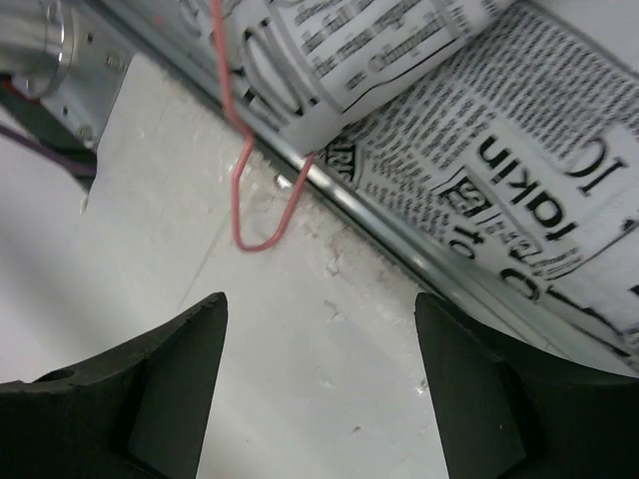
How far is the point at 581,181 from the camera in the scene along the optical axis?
161mm

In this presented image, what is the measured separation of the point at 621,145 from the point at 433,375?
118mm

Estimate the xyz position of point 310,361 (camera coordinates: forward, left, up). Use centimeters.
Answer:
(25.6, 0.9, -7.8)

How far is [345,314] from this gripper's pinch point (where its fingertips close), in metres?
0.095

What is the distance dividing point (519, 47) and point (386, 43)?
5.5cm

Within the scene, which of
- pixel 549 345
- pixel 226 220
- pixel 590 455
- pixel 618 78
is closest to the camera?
pixel 590 455

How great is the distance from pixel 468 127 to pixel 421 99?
0.025m

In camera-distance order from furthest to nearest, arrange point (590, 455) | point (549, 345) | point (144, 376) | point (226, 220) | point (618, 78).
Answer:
point (226, 220), point (549, 345), point (618, 78), point (144, 376), point (590, 455)

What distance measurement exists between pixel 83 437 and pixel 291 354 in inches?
8.09

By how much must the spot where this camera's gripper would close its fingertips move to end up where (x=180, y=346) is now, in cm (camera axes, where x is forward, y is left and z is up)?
(-4.8, 3.5, -0.4)

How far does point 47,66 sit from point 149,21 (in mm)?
95

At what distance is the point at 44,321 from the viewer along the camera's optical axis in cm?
36.8

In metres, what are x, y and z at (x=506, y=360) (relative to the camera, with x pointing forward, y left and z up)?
(0.081, -0.038, -0.025)

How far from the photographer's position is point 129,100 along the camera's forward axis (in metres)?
0.280

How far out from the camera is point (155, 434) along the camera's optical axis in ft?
0.281

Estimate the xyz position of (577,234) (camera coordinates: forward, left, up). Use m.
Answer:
(0.166, -0.108, 0.003)

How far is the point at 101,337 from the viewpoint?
33.9 cm

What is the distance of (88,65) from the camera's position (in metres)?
0.285

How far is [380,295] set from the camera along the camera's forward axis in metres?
0.229

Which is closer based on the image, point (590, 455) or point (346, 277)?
point (590, 455)

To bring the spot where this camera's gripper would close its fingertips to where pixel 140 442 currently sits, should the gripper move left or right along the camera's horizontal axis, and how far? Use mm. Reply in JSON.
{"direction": "left", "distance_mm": 35}

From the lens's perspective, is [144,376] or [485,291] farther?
[485,291]

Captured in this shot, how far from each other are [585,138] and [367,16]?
101 millimetres

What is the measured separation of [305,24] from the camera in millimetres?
163

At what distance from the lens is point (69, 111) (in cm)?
30.1

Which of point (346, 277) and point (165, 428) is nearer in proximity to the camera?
point (165, 428)

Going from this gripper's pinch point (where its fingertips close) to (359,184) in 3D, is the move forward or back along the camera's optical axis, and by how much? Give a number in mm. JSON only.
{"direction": "forward", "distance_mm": 70}
